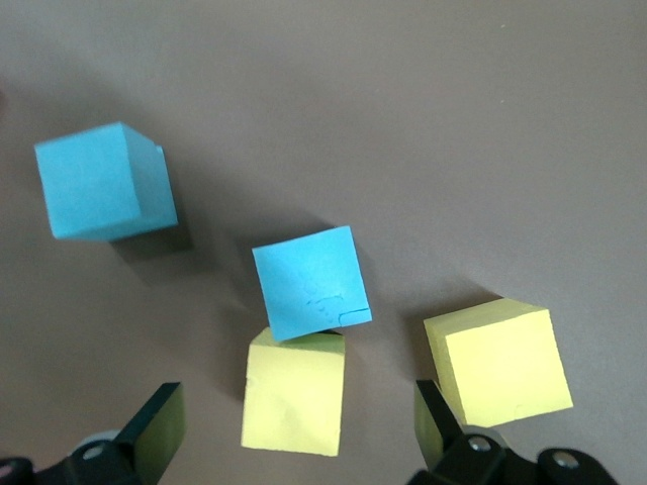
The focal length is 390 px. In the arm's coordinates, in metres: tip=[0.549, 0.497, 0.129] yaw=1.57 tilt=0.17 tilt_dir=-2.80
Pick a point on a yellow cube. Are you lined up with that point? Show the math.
Yellow cube: pixel (294, 392)
Going straight down, the gripper lands at: (314, 347)
Offset right in the image ≈ -0.012 m
Offset up in the image ≈ -0.027 m
Image right, in the arm's axes = (cos(yaw), sin(yaw)) = (cos(1.57), sin(1.57)) = (0.001, 1.000)
Image up, in the arm's axes = (-sin(yaw), cos(yaw)) = (-1.000, 0.001)
Move = offset right × image right + offset up × image up = -0.012 × (0.001, 1.000) + (-0.027) × (-1.000, 0.001) = (0.027, -0.012) m
Goal = tip + move = (0.549, 0.497) + (0.027, -0.012) = (0.576, 0.485) m
Distance to move = √(0.027² + (-0.012)²) = 0.030 m
Lined up (within 0.02 m)? 0.030 ≥ 0.02, so no
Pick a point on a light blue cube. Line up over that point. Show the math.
Light blue cube: pixel (308, 281)
Going straight down, the gripper lands at: (314, 347)
Offset right in the image ≈ -0.002 m
Offset up in the image ≈ 0.040 m
Image right, in the arm's axes = (cos(yaw), sin(yaw)) = (cos(1.57), sin(1.57)) = (0.001, 1.000)
Image up, in the arm's axes = (-sin(yaw), cos(yaw)) = (-1.000, 0.001)
Move = offset right × image right + offset up × image up = -0.002 × (0.001, 1.000) + 0.040 × (-1.000, 0.001) = (-0.040, -0.002) m
Goal = tip + move = (0.549, 0.497) + (-0.040, -0.002) = (0.509, 0.495) m
Distance to move = √((-0.040)² + (-0.002)²) = 0.040 m
Lined up already (within 0.02 m)? 0.040 ≥ 0.02, so no
